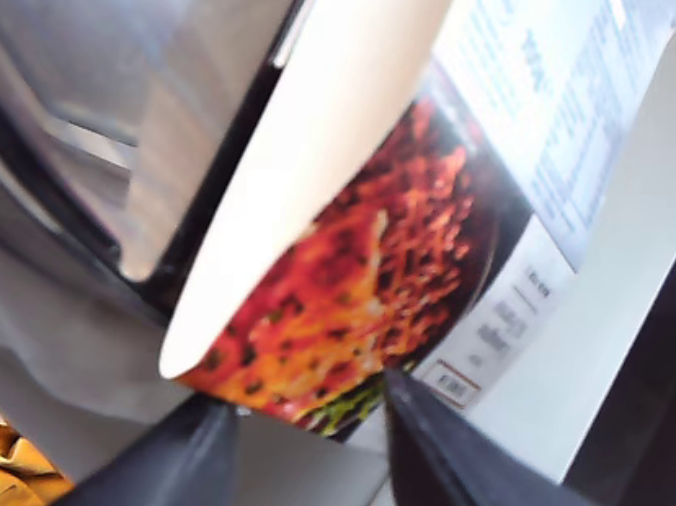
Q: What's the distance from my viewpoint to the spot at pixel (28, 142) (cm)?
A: 9.5
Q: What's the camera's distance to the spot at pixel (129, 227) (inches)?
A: 4.3
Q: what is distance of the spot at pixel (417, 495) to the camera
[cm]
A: 11.1
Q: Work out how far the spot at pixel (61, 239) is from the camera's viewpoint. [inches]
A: 4.2
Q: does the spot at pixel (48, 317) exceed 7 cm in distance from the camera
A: Yep
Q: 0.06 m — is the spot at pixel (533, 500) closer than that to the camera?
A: Nope
